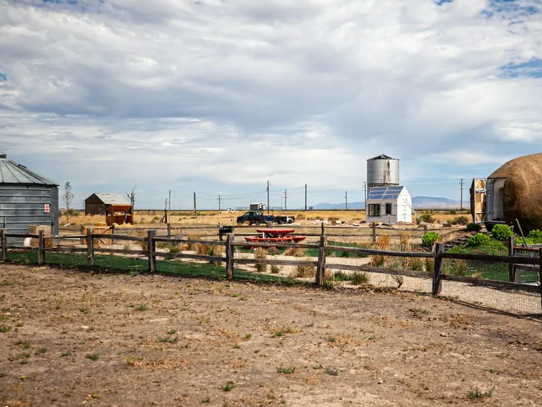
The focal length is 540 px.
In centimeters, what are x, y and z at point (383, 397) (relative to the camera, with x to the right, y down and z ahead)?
(133, 230, 631)

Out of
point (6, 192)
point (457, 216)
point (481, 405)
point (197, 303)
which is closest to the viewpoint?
point (481, 405)

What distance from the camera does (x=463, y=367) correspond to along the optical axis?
7.40 metres

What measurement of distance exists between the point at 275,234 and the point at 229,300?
47.4 feet

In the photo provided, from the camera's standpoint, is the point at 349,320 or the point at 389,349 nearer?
the point at 389,349

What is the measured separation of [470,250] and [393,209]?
1219 inches

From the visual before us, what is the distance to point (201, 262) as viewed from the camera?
20.3 metres

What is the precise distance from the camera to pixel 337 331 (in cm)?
957

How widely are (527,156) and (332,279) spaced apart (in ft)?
39.8

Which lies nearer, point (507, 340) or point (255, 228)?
point (507, 340)

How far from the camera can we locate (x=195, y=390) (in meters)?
6.63

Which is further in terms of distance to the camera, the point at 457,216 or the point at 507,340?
the point at 457,216

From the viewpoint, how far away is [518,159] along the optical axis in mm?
22287

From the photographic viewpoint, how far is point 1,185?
27.6m

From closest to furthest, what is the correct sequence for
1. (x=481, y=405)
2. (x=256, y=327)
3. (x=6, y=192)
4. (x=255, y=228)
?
(x=481, y=405), (x=256, y=327), (x=6, y=192), (x=255, y=228)

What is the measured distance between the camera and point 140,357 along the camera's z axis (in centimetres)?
811

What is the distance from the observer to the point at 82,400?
21.1ft

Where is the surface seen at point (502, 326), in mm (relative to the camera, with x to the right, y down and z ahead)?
(4325, 2304, 9751)

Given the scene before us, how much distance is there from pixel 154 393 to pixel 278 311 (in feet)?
17.0

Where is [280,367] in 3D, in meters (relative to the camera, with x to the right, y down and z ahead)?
(0.14, 2.26, 7.51)

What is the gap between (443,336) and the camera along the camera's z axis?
9.13 m

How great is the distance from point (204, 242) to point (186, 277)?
1325mm

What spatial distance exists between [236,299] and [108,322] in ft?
10.5
